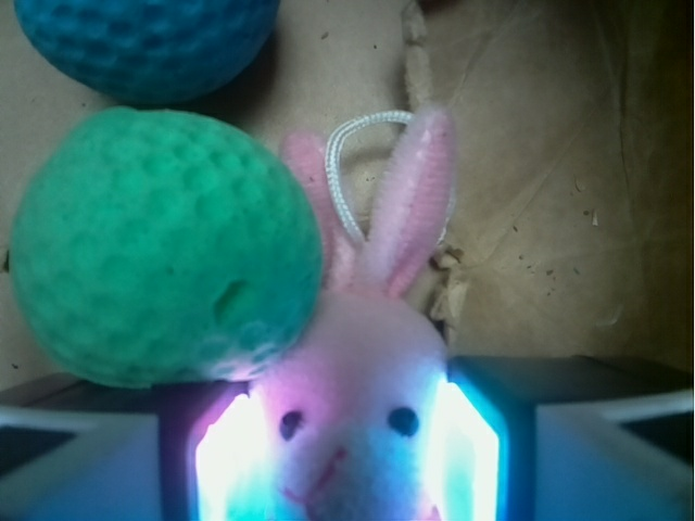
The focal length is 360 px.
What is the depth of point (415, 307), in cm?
7.1
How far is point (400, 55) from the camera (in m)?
0.071
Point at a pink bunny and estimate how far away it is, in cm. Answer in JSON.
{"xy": [364, 370], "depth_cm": 5.4}
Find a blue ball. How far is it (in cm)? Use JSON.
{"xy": [147, 45], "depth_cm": 4.3}
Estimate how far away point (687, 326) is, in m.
0.074
